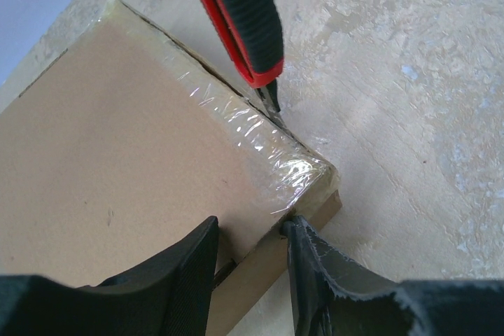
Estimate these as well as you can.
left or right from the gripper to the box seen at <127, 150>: left
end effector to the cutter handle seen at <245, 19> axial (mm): 17
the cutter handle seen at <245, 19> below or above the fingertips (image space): above
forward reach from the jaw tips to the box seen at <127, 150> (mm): 53
